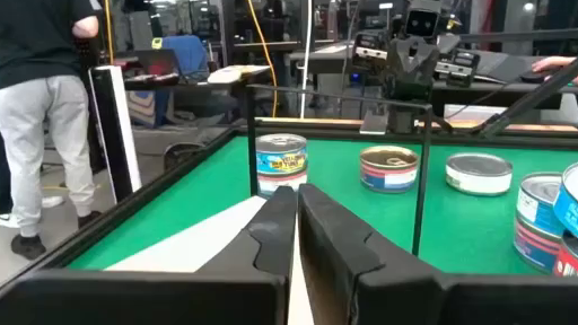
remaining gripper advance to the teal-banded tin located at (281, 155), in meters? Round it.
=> 0.36 m.
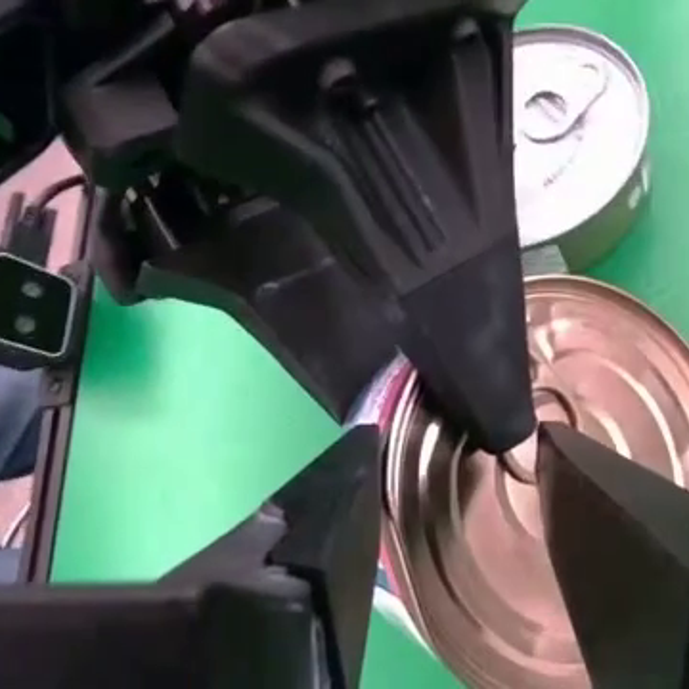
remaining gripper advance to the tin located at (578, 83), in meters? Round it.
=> 0.13 m.
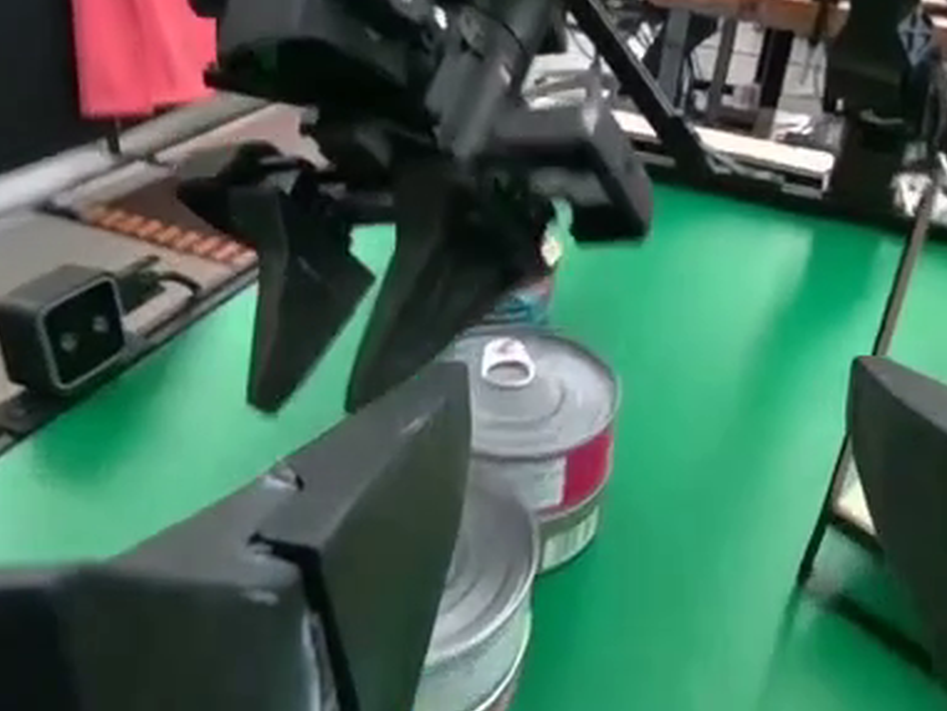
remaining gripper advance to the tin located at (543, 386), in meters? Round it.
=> 0.19 m.
